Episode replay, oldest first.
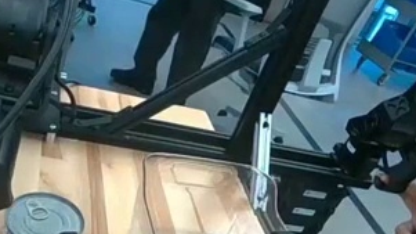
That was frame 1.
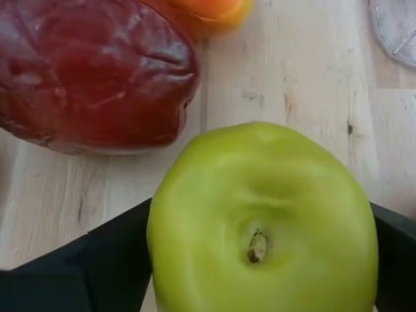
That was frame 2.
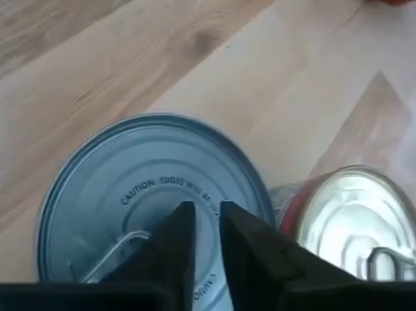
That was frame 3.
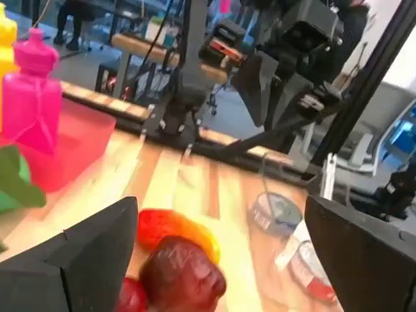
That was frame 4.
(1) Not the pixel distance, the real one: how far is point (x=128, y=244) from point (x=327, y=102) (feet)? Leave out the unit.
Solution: 1.1
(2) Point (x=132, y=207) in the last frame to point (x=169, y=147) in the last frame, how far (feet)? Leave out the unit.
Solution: 1.8
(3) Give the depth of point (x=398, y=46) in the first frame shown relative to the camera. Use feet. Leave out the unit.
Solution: 15.8
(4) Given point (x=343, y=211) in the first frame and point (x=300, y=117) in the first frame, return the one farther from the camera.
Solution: point (x=300, y=117) in the first frame
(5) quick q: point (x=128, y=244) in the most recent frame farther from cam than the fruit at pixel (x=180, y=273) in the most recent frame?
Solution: No
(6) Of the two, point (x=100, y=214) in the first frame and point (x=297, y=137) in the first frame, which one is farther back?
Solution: point (x=297, y=137) in the first frame
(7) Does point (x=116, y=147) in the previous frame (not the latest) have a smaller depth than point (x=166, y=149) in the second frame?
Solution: Yes
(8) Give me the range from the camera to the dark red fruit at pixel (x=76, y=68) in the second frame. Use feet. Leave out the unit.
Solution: 0.3
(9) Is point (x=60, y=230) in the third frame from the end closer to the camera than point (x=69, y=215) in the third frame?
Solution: No
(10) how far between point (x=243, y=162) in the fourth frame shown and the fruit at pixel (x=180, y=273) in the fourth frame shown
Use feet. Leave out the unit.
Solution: 1.4
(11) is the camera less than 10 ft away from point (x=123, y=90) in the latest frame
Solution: Yes
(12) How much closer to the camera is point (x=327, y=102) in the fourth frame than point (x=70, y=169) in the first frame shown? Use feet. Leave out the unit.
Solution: 0.8
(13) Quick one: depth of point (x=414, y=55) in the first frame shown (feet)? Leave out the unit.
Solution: 16.1
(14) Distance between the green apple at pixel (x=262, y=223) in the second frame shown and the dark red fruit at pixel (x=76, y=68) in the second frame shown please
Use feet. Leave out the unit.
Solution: 0.2
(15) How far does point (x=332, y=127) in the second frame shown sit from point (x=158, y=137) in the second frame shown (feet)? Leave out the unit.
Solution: 0.3
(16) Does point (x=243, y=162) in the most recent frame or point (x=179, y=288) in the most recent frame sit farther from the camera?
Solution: point (x=243, y=162) in the most recent frame
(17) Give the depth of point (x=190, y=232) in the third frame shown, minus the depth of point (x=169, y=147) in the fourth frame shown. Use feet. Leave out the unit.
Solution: -1.8
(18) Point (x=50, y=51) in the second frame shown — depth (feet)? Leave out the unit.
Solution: 0.3
